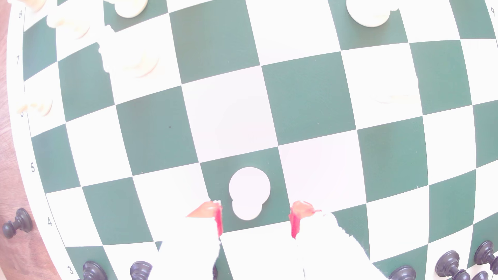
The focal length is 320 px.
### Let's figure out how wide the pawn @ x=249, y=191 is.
1.9 centimetres

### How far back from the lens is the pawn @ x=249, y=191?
14.4 centimetres

